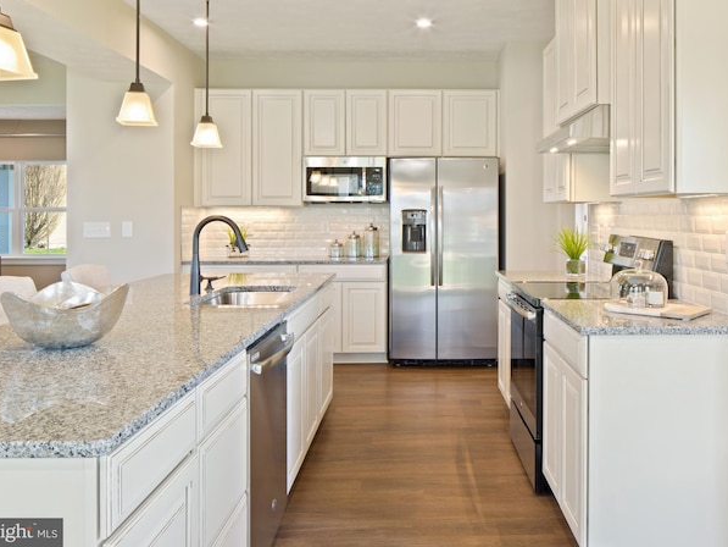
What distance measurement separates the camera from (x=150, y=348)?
5.85 ft

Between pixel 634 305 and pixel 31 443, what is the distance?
2.17 m

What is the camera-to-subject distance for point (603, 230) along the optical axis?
405 centimetres

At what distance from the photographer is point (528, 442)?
9.80 feet

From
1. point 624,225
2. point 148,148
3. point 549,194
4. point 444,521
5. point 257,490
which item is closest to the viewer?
point 257,490

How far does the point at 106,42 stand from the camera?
13.1 ft

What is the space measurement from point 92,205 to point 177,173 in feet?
2.46

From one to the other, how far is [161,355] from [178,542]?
0.50 m

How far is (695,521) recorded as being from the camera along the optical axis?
6.99ft

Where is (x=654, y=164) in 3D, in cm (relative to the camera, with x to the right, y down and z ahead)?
(106, -40, 230)

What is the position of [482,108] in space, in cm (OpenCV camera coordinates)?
(105, -146, 558)

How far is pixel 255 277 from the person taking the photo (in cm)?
389

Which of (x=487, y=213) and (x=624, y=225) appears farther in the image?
(x=487, y=213)

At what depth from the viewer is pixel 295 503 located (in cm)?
277

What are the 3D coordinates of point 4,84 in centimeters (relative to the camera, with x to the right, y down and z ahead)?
(-329, -172, 578)

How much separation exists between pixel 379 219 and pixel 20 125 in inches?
190

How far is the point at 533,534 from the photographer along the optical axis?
2.48 meters

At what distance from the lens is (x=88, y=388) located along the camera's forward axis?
4.40 feet

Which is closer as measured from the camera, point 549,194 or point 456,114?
point 549,194

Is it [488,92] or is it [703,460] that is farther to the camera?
[488,92]

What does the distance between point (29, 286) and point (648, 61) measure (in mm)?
2887

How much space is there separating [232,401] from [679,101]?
5.80 ft

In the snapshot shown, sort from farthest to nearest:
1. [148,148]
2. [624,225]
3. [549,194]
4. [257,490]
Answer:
[148,148] → [549,194] → [624,225] → [257,490]
